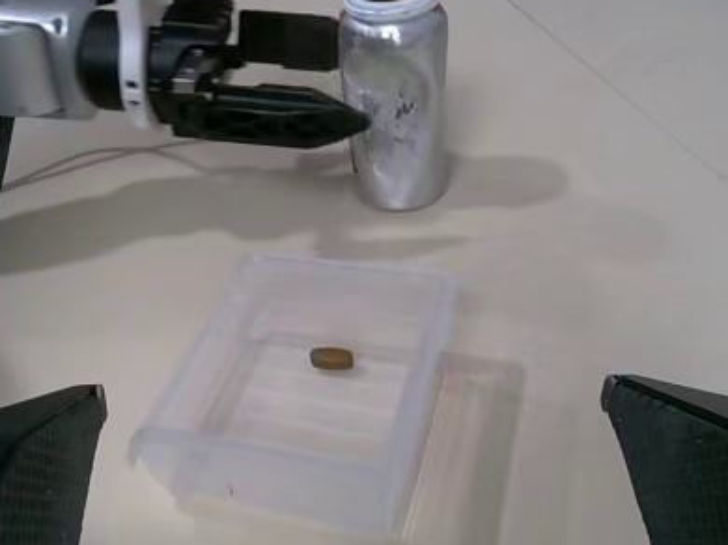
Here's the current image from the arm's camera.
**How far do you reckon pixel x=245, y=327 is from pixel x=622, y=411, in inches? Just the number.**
11.1

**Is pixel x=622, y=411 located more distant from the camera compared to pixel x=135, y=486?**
no

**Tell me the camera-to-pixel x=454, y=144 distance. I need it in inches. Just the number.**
19.0

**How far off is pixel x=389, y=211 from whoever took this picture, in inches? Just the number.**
17.1

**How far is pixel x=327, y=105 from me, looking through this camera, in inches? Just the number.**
14.2

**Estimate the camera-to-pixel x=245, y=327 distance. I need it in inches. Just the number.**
14.5

